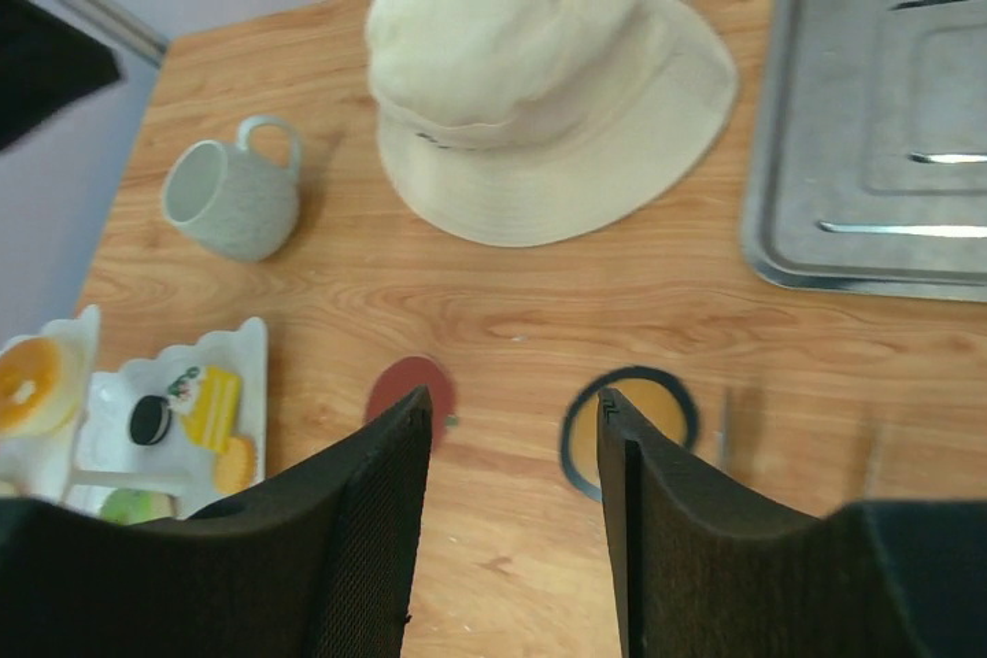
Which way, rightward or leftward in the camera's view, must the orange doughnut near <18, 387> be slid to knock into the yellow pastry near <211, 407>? rightward
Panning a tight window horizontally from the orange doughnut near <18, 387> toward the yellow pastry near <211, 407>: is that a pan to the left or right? right
